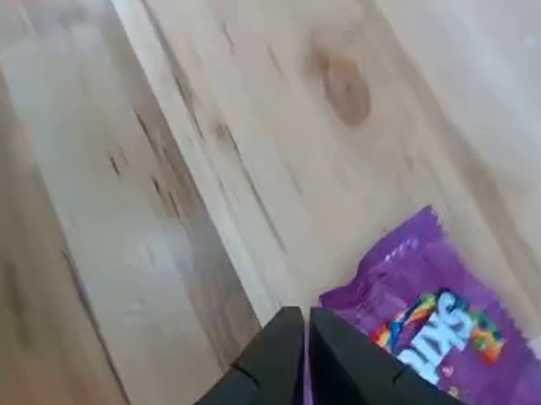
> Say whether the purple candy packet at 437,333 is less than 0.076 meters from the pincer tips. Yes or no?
Yes
